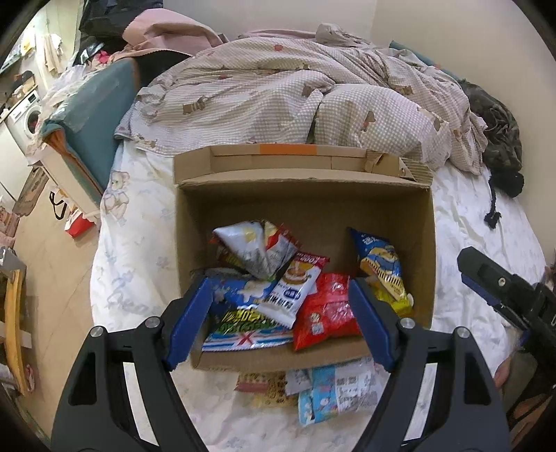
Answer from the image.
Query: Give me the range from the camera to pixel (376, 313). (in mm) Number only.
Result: 78
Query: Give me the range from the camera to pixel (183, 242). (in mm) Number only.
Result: 181
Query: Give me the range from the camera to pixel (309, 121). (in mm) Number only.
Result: 405
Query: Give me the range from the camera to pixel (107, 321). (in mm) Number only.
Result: 233
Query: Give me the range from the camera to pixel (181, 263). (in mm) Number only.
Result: 173
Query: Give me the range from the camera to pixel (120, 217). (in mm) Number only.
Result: 334
